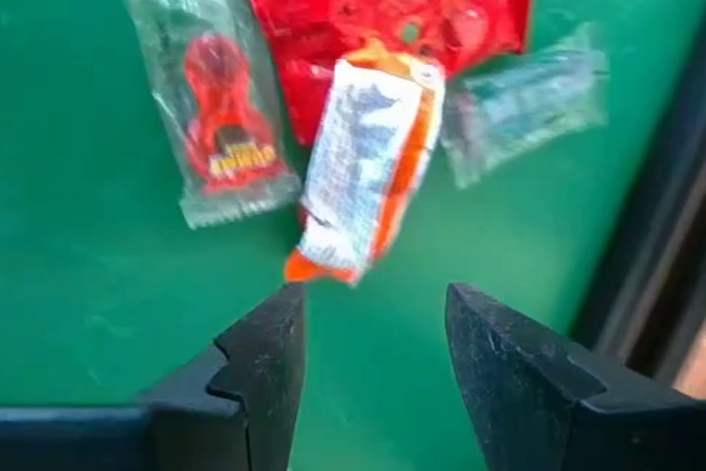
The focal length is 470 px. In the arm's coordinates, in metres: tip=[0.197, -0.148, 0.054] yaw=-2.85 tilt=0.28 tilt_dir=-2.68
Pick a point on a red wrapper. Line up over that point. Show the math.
Red wrapper: pixel (376, 18)
Going straight down, the gripper lands at: (333, 238)
Offset right in the image ≈ 0.015 m
Offset up in the image ≈ 0.068 m
Image right, in the arm's axes = (cos(yaw), sin(yaw)) = (cos(-2.85), sin(-2.85)) = (-0.958, -0.287)
Image up, in the arm's axes = (-sin(yaw), cos(yaw)) = (0.287, -0.958)
Move = offset right × image right + offset up × image up = 0.015 × (-0.958, -0.287) + 0.068 × (0.287, -0.958) = (0.005, -0.069) m
Goal = tip + move = (0.197, -0.148) + (0.005, -0.069) = (0.202, -0.217) m
Distance to move = √(0.005² + (-0.069)²) = 0.069 m
Lined up before moving (within 0.02 m)? 0.069 ≥ 0.02, so no
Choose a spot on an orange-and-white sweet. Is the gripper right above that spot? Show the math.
Orange-and-white sweet: pixel (368, 162)
Going straight down, the gripper lands at: (333, 238)
Offset right in the image ≈ 0.012 m
Offset up in the image ≈ 0.026 m
Image right, in the arm's axes = (cos(yaw), sin(yaw)) = (cos(-2.85), sin(-2.85)) = (-0.958, -0.287)
Image up, in the arm's axes = (-sin(yaw), cos(yaw)) = (0.287, -0.958)
Move = offset right × image right + offset up × image up = 0.012 × (-0.958, -0.287) + 0.026 × (0.287, -0.958) = (-0.004, -0.028) m
Goal = tip + move = (0.197, -0.148) + (-0.004, -0.028) = (0.193, -0.176) m
Distance to move = √((-0.004)² + (-0.028)²) = 0.028 m
Lined up (within 0.02 m)? 0.028 ≥ 0.02, so no
